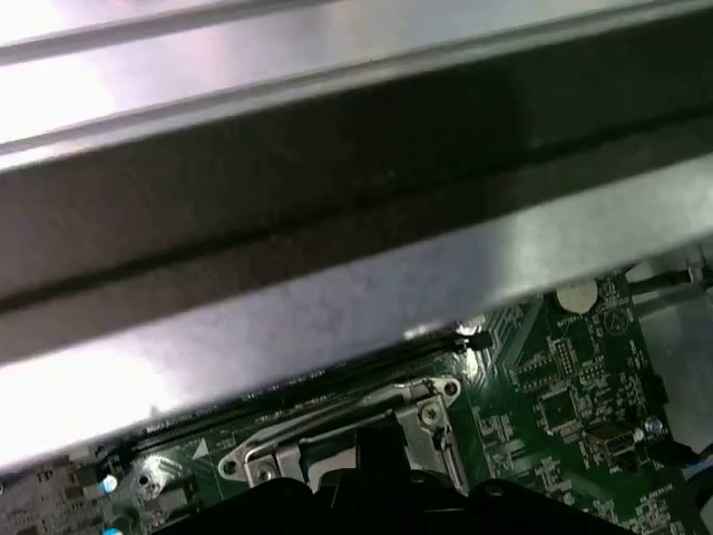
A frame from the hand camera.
(1) What's the depth of point (x=467, y=484) in this frame? Reply in plain English.
Solution: Roughly 18.5 cm from the viewpoint.
(2) Tell me the distance from the camera to point (x=490, y=373). Reply in plain English.
Solution: About 19.0 cm from the camera.
(3) How far is point (x=178, y=116) from where the picture was taken? Reply in plain English.
Solution: Depth: 19.3 cm.
